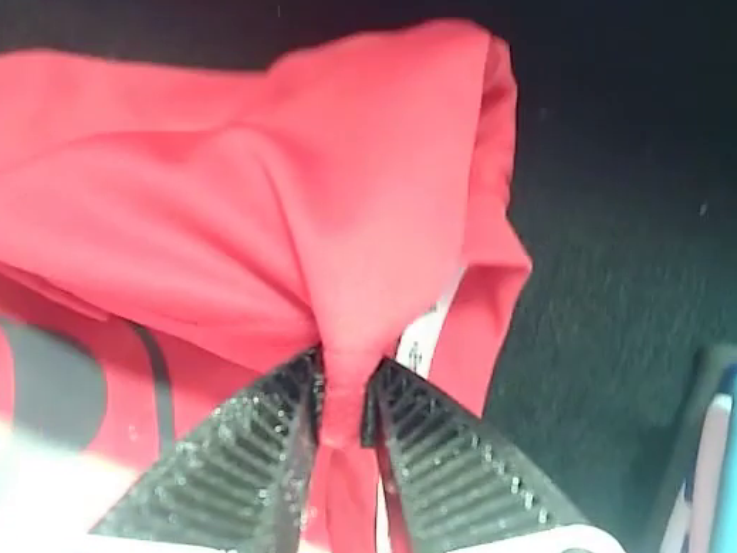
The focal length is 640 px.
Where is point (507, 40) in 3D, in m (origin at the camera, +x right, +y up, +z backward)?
(0.047, 0.079, -0.215)

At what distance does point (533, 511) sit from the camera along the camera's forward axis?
88 millimetres

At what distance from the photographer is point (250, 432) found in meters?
0.104

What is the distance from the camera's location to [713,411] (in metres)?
0.167

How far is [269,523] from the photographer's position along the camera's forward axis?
8.9cm

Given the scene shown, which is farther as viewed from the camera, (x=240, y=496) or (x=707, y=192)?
(x=707, y=192)

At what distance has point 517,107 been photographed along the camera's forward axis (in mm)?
211

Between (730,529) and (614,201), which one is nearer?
(730,529)

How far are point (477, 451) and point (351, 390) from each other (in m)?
0.034

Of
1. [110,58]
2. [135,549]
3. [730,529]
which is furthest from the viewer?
[110,58]

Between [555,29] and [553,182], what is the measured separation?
0.178ft

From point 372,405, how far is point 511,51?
0.144 m

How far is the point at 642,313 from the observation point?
20.7 centimetres

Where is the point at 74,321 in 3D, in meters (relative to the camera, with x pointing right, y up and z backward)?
(-0.080, -0.012, -0.176)

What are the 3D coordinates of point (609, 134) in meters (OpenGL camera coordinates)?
(0.081, 0.047, -0.215)

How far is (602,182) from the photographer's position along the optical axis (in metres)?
0.212

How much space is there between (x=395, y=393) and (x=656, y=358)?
0.403 feet

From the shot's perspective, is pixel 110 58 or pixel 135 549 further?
pixel 110 58

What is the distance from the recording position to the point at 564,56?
21.7 centimetres

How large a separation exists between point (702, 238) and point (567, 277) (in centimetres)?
4.8

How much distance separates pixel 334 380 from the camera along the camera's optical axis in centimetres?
12.6

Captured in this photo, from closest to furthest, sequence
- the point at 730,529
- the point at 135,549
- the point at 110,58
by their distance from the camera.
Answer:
the point at 135,549
the point at 730,529
the point at 110,58

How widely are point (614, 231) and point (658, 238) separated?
0.015 metres
